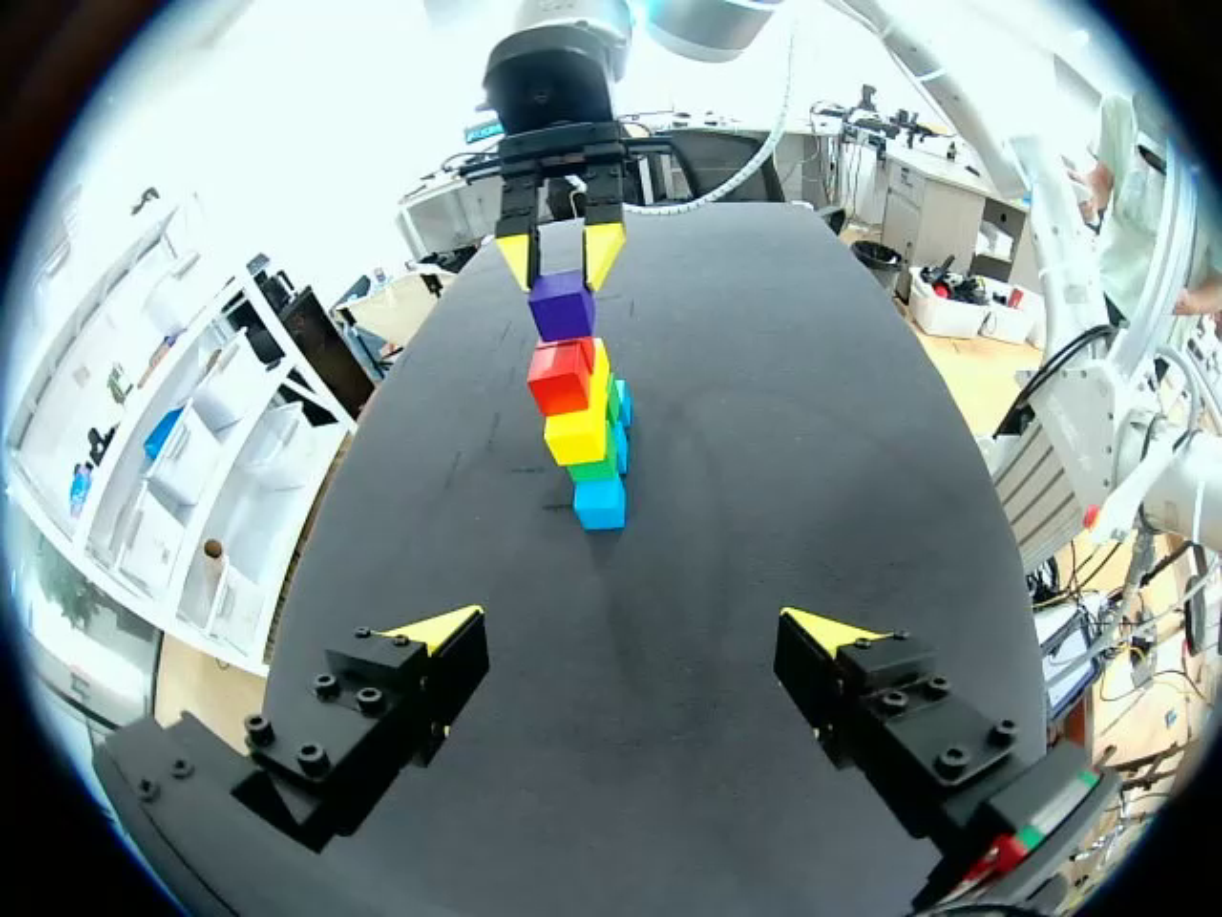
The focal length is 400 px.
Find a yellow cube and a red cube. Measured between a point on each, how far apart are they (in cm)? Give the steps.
Yellow cube: pixel (575, 434), depth ≈ 23.2 cm
Red cube: pixel (562, 363), depth ≈ 22.3 cm
Gap across the image ≈ 4.1 cm
Depth gap = 23.2 - 22.3 = 0.9 cm
Total distance = √(gap across the image² + depth gap²) = √(4.1² + 0.9²) = 4.2 cm
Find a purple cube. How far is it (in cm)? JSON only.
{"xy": [562, 304], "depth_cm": 20.0}
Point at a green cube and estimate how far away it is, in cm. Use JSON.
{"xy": [604, 469], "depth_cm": 26.4}
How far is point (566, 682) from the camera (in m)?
0.228
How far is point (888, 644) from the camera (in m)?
0.067
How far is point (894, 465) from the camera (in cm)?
27.9
